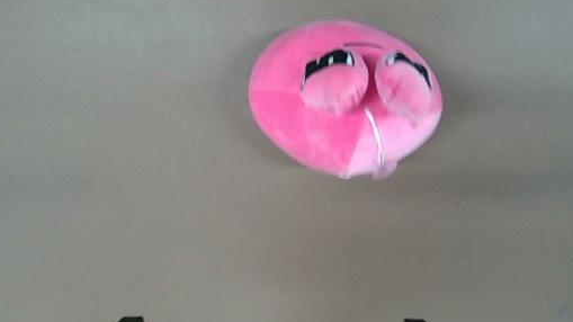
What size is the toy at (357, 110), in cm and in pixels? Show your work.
Actual size ≈ 16.7 cm
Endpoints: (283, 35), (404, 157)
Apparent size = √((404 - 283)² + (157 - 35)²) = 172 px
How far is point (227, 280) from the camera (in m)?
0.584
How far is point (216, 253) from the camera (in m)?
0.572
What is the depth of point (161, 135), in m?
0.529
